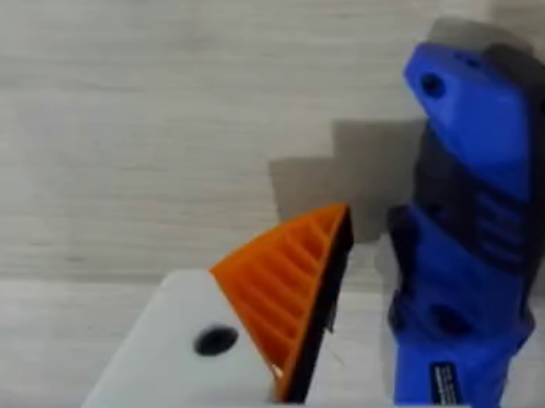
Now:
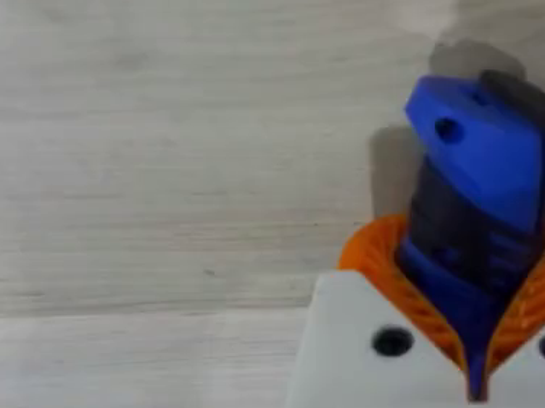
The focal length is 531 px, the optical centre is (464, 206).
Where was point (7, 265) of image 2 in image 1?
[55, 231]
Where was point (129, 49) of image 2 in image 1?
[193, 32]
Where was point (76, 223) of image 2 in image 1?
[123, 195]
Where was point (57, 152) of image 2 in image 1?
[114, 125]
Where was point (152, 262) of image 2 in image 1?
[190, 238]
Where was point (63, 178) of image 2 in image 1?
[116, 151]
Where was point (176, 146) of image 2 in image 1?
[226, 127]
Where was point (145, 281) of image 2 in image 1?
[181, 256]
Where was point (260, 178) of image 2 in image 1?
[301, 163]
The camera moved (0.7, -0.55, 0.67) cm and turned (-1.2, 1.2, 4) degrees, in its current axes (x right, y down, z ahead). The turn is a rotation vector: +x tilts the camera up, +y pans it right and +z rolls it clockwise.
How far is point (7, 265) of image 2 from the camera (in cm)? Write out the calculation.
Same point in image 1: (55, 231)
Lens distortion: small
Without the rotation = (55, 231) rotated by (1.2, -1.2, -4) degrees = (40, 249)
Parallax in x = 40 - 7 = 33 px
Pixels from centre = 40 - 464 = -424 px
Depth = (focal length * move right - pixels from centre * move ahead) / parallax = (531 * 0.7 - (-424) * 0.67) / 33 = (371.7 - (-284.08)) / 33 = 655.78 / 33 = 19.9 cm
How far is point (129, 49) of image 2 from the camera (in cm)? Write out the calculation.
Same point in image 1: (193, 32)
Lens distortion: small
Without the rotation = (193, 32) rotated by (1.2, -1.2, -4) degrees = (165, 38)
Parallax in x = 165 - 129 = 36 px
Pixels from centre = 165 - 464 = -299 px
Depth = (focal length * move right - pixels from centre * move ahead) / parallax = (531 * 0.7 - (-299) * 0.67) / 36 = (371.7 - (-200.33)) / 36 = 572.03 / 36 = 15.9 cm
